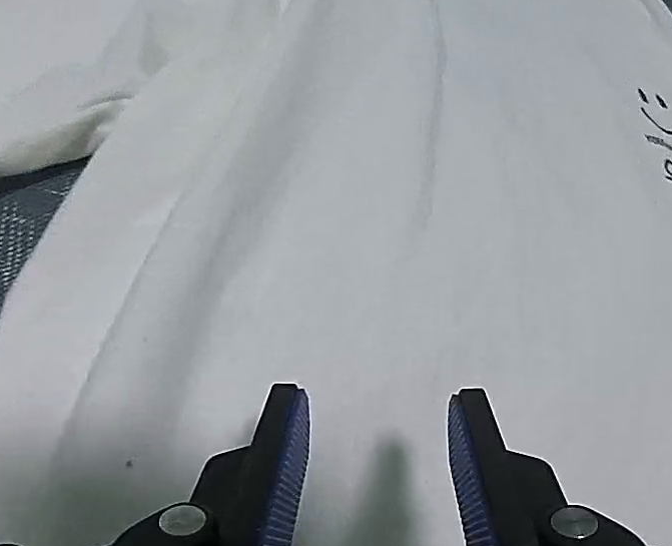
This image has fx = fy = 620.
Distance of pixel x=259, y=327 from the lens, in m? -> 0.160
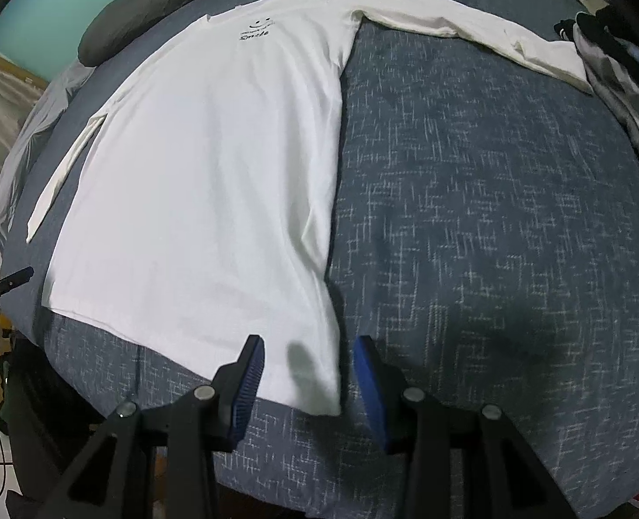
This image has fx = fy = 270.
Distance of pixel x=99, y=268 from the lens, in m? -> 0.222
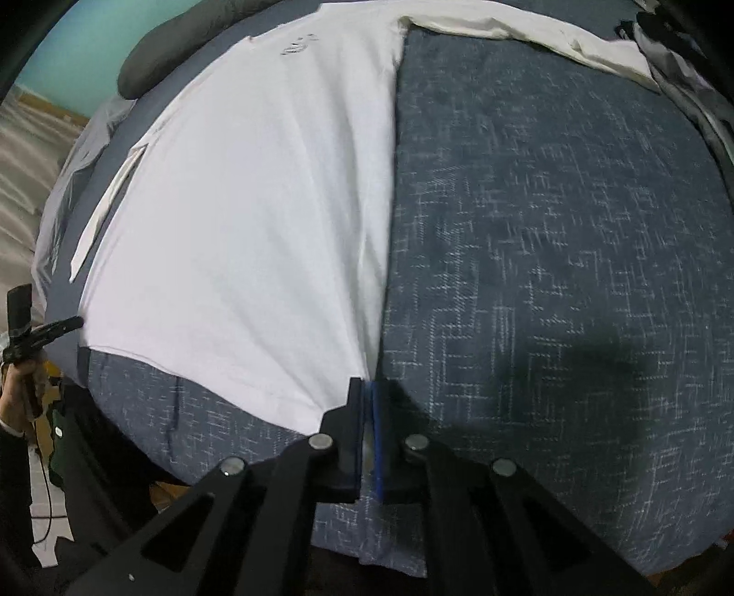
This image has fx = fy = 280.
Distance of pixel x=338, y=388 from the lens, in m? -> 0.139
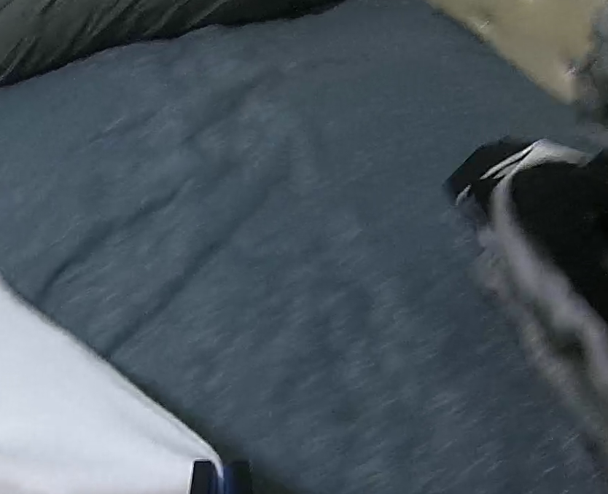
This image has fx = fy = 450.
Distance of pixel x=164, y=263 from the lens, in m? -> 0.329
